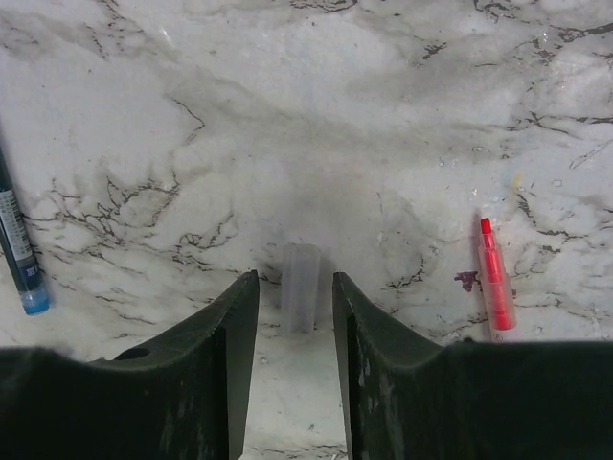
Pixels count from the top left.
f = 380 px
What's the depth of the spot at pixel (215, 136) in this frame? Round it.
14cm
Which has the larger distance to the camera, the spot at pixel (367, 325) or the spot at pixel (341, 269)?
The spot at pixel (341, 269)
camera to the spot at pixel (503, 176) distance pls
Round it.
13cm
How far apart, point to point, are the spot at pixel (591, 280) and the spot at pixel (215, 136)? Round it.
15cm
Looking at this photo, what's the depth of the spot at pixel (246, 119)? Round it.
14cm
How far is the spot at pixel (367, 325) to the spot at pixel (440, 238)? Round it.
7cm
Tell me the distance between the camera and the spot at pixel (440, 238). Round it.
14cm
